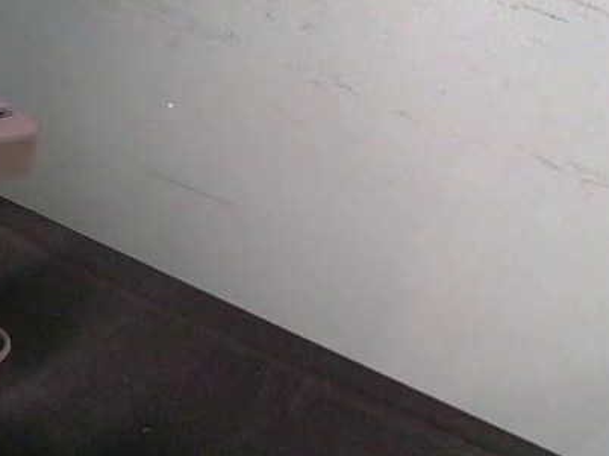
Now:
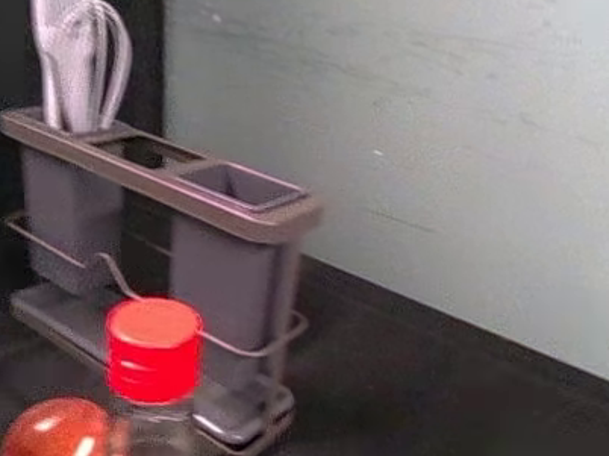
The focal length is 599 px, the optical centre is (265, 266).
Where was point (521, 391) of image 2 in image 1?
[338, 419]
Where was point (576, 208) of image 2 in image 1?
[385, 189]
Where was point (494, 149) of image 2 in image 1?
[303, 113]
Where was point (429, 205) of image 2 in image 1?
[227, 174]
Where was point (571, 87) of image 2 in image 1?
[391, 50]
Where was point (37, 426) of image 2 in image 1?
out of view
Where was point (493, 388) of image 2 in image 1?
[304, 417]
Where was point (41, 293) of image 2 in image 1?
out of view
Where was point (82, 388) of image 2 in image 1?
out of view
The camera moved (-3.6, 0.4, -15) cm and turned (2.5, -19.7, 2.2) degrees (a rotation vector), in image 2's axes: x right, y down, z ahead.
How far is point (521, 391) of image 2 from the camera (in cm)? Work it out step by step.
In image 1: (338, 419)
Lens distortion: small
With the camera's turn undone = (338, 419) rotated by (-2.5, 19.7, -2.2) degrees = (576, 459)
Parallax in y = 459 − 391 = 68 px
Pixels from centre = 459 − 266 = 193 px
Depth = (focal length × move down − pixels from centre × move ahead) ÷ parallax = (599 × 0.4 − 193 × (-15)) ÷ 68 = (239.6 − (-2895)) ÷ 68 = 3134.6 ÷ 68 = 46.1 cm
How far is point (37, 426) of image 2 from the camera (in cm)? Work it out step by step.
In image 1: out of view, so can't triangulate
Depth by eye ≈ 34.5 cm
